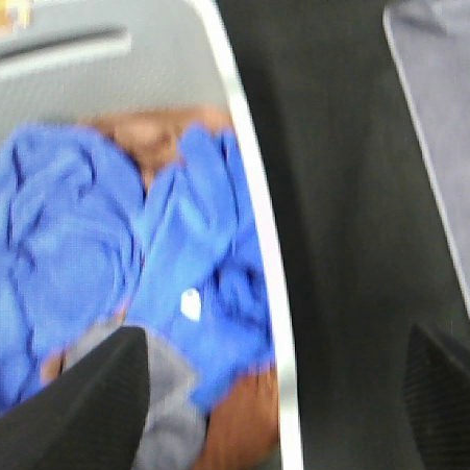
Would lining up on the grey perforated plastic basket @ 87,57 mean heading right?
No

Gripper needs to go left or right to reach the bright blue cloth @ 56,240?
left

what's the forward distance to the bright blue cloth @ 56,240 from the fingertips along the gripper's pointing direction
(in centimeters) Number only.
28.4

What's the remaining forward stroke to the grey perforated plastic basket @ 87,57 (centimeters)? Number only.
31.8

